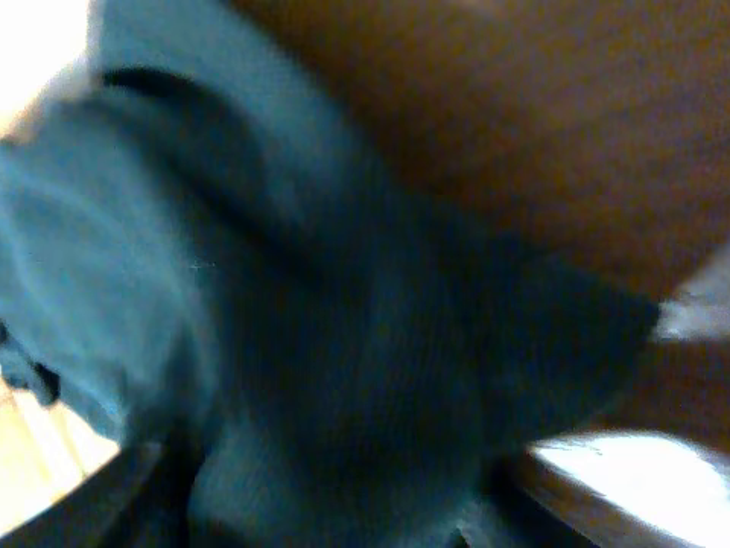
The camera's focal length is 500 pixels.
**Tell me which of pixel 81,487 and pixel 256,61 sits nearer to the lens. Use a full sentence.**
In the depth comparison of pixel 81,487 and pixel 256,61, the closer one is pixel 81,487.

**Pixel 525,140 is how far from the camera? Use a full sentence.**
The estimated depth of pixel 525,140 from the camera is 6.5 cm.

**camera to pixel 396,436 distance pls
Use a full sentence.**
As far as I can tell, pixel 396,436 is 7.3 cm from the camera.

**What's the distance to pixel 47,69 from the camera position? Use a full sentence.**
The range from the camera to pixel 47,69 is 16.6 cm.

**depth from camera for pixel 90,486
Use a full sentence.**
Pixel 90,486 sits 6.1 cm from the camera.

**How far into the scene is pixel 472,334, counting from the camera? Use a full sentence.**
The picture puts pixel 472,334 at a depth of 7.7 cm.

**Determine the distance from pixel 525,140 to pixel 81,487. Use a full sentence.**
Going straight from pixel 525,140 to pixel 81,487 covers 7.3 cm.

**Pixel 256,61 is how far from pixel 90,486? Use a full sentence.**
The real-world distance between pixel 90,486 and pixel 256,61 is approximately 7.3 cm.

